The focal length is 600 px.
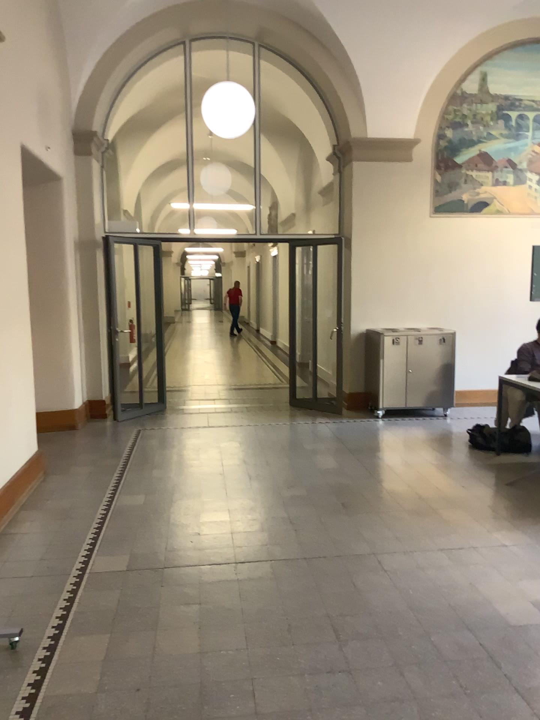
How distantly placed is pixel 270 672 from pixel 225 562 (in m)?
0.98

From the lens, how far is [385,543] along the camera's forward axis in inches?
140

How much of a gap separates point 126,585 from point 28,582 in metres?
0.52

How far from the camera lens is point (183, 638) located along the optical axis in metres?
2.63

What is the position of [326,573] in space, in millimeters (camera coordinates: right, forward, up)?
(308, 3197, -1190)

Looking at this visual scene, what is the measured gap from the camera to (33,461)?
14.9 feet

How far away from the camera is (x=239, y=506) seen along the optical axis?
13.7ft

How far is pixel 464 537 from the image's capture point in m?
3.63

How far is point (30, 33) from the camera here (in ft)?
14.9

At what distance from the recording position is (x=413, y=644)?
8.43ft

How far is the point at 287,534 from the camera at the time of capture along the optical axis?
146 inches

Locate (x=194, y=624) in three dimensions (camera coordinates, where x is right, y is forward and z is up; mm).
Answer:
(-343, 2736, -1251)

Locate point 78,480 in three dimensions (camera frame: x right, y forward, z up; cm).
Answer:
(-148, 465, -101)

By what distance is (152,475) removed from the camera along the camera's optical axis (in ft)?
15.7

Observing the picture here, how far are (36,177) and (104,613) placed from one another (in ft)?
11.2

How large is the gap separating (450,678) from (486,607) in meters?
0.59
